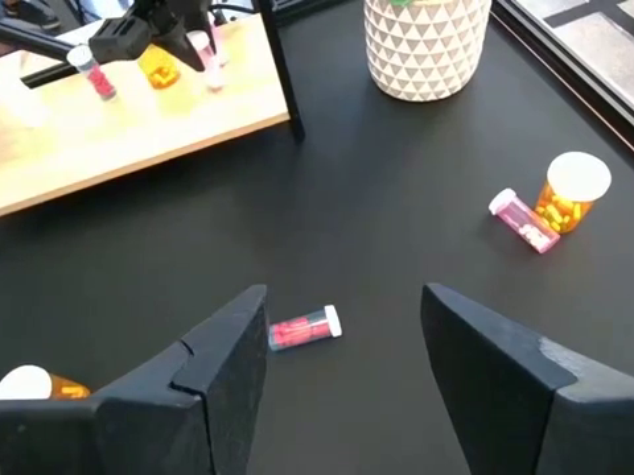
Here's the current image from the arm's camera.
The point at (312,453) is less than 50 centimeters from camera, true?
yep
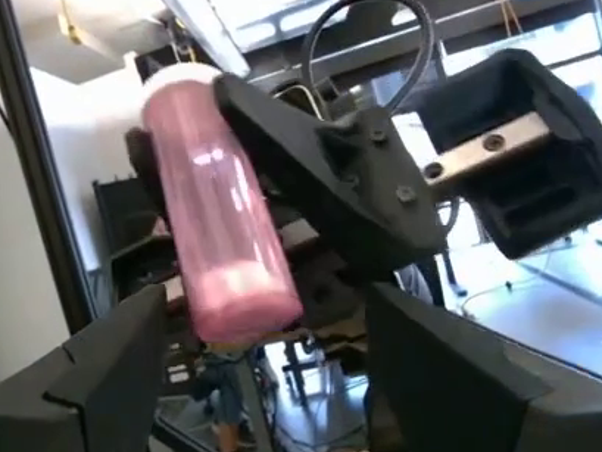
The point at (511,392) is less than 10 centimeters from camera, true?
yep
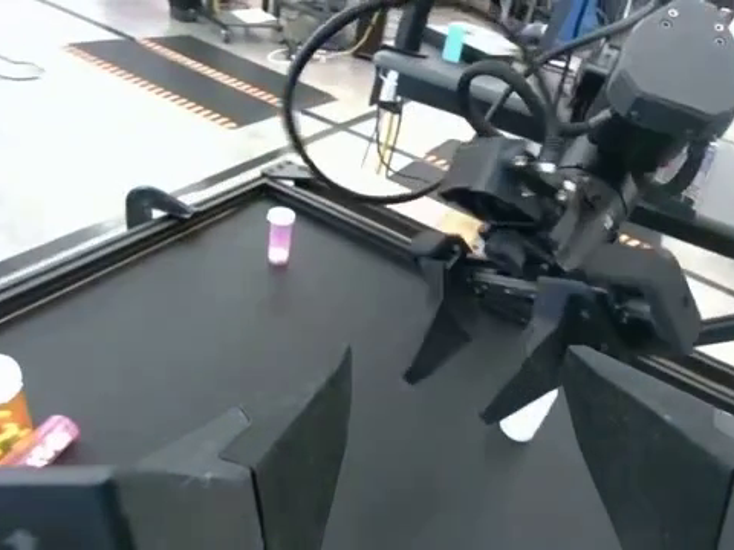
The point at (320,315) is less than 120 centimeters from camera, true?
yep
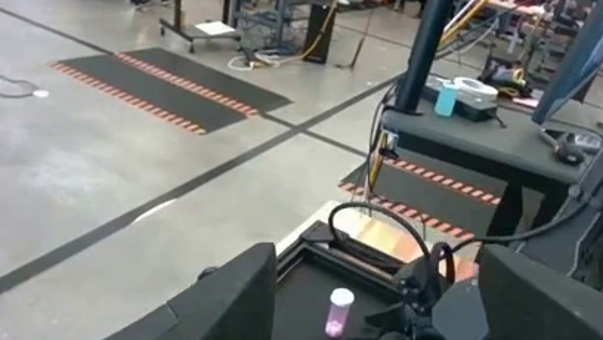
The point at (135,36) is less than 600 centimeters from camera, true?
yep
